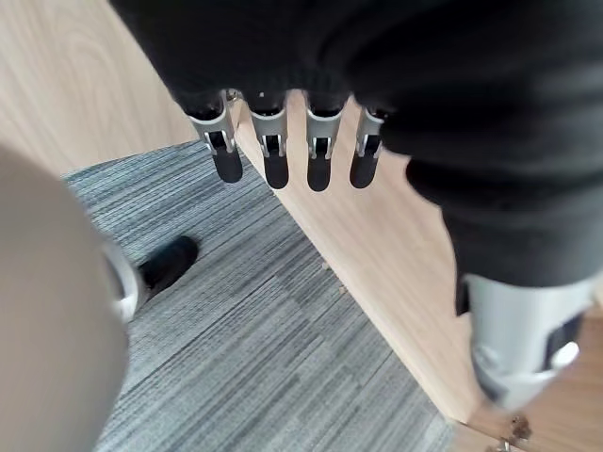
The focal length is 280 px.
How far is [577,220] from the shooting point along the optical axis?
1.48 inches

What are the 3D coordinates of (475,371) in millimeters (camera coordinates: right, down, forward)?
(36, 30, 63)

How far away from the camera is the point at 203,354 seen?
1.748 feet

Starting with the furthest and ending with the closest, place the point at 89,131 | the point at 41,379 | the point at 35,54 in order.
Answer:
1. the point at 89,131
2. the point at 35,54
3. the point at 41,379

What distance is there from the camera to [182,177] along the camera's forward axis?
0.596 metres

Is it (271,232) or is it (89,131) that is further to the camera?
(271,232)

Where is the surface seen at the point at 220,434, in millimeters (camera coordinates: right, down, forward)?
(-159, 358, 512)

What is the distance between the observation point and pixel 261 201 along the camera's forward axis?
2.115 ft

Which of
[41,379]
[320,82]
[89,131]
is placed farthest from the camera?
[89,131]

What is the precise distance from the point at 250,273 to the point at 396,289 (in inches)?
12.84

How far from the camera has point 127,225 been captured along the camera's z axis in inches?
21.31

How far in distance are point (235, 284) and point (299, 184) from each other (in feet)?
0.828

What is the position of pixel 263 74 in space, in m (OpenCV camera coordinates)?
(-0.010, -0.034, 0.061)

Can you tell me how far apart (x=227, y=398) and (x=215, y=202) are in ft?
1.259

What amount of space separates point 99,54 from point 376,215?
0.548m

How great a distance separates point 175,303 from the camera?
53.8 cm

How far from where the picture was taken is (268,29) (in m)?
0.047

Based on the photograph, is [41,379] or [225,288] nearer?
[41,379]

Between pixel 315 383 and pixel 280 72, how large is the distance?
63.1cm

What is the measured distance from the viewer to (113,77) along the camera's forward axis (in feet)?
1.139

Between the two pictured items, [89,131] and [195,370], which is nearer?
[89,131]

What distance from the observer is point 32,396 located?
139 millimetres

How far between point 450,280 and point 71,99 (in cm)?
77.9
